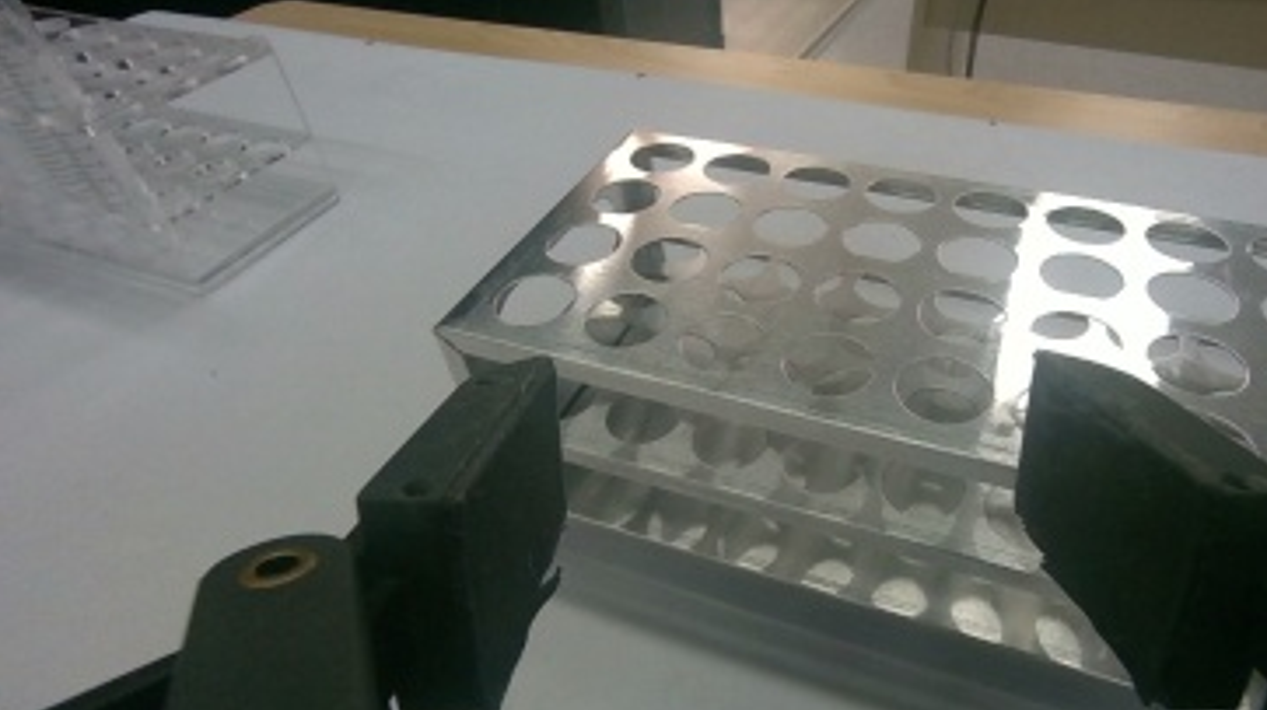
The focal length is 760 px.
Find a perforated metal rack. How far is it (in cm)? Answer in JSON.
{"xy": [796, 306], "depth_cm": 16.9}
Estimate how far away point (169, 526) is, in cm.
22.4
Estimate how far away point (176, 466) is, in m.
0.240
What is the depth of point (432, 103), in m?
0.428
